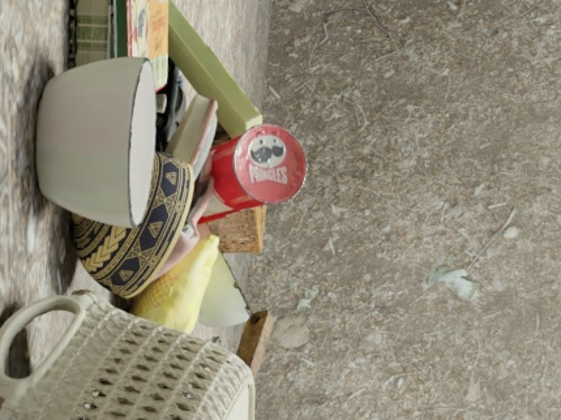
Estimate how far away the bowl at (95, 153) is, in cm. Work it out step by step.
Edge pixels: (106, 59), (106, 224)
True span ≈ 11.2 cm
Span in pixels = 224 - 59 = 165 px
Focal length ≈ 1200 px
Depth = focal length × true span / span in pixels = 1200 × 11.2 / 165 = 81.5 cm
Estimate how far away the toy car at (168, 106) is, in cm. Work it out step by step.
Edge pixels: (169, 60), (165, 150)
True span ≈ 9.8 cm
Span in pixels = √((169 - 165)² + (150 - 60)²) = 90 px
Depth = focal length × true span / span in pixels = 1200 × 9.8 / 90 = 130.7 cm
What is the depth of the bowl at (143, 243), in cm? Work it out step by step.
Edge pixels: (77, 259), (194, 174)
True span ≈ 10.8 cm
Span in pixels = √((194 - 77)² + (259 - 174)²) = 145 px
Depth = focal length × true span / span in pixels = 1200 × 10.8 / 145 = 89.4 cm
